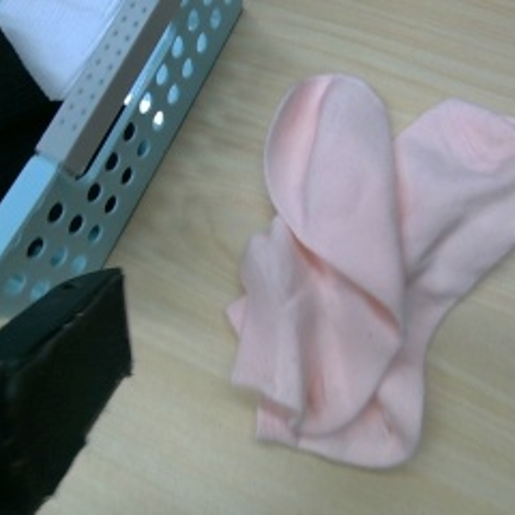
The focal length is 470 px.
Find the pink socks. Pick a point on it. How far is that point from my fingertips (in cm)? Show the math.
Where the fingertips would meet: pixel (334, 284), depth: about 11.2 cm
Pink socks: pixel (380, 258), depth: about 21.4 cm
Forward = object depth - fingertip depth = 21.4 - 11.2 = 10.2 cm
Right of the fingertips: about 2.9 cm
Down from the fingertips: about -0.6 cm
Total distance = sqrt(forward^2 + right^2 + down^2) = sqrt(10.2^2 + 2.9^2 + (-0.6)^2) = 10.6 cm
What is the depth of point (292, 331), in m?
0.21
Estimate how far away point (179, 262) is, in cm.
22.2
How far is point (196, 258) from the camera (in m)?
0.22
